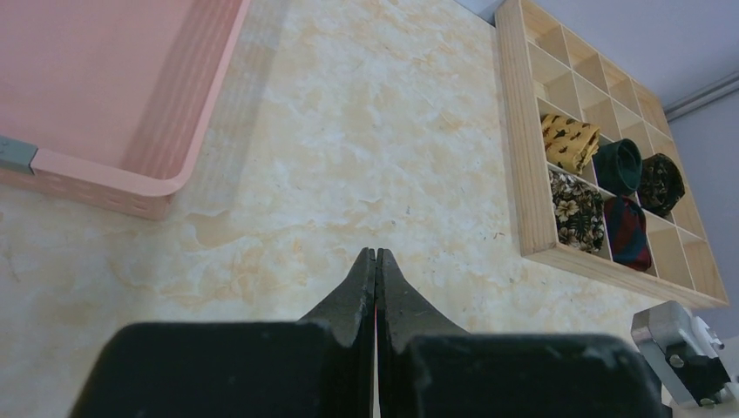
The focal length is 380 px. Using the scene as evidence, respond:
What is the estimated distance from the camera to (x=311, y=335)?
0.034m

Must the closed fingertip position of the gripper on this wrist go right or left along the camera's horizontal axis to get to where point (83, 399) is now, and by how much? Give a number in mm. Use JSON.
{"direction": "left", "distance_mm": 24}

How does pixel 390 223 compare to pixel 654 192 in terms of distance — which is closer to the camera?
pixel 390 223

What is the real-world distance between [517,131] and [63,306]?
512mm

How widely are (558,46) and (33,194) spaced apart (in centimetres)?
72.1

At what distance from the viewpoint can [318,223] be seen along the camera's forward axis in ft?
1.084

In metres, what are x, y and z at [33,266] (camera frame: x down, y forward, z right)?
(0.034, 0.222, -0.205)

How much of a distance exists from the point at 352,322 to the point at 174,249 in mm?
230

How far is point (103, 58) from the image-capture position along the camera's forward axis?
0.922ft

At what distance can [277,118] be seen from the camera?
0.346 metres

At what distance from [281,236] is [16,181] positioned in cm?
16.7

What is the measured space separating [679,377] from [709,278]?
630mm

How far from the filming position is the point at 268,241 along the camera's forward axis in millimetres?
302

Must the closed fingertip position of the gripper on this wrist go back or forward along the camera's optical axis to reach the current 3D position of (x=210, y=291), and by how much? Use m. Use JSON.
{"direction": "forward", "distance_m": 0.118}

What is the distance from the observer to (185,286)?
0.854 ft

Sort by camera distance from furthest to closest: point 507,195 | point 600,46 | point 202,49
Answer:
point 600,46 > point 507,195 > point 202,49

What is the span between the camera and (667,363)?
178mm

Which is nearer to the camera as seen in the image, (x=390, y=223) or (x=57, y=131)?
(x=57, y=131)

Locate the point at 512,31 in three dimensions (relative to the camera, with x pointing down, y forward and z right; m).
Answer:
(-0.278, 0.586, 0.215)

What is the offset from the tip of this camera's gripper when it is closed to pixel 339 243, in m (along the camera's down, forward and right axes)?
(0.011, 0.185, -0.032)

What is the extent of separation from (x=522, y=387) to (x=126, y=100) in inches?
13.09

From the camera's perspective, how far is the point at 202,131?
218mm

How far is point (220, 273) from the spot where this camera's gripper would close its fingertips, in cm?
17.2

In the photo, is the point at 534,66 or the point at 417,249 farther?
the point at 534,66

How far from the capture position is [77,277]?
0.231m

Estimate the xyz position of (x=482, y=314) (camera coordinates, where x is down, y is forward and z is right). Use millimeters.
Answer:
(111, 393, 112)

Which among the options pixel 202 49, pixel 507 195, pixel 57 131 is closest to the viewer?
pixel 57 131
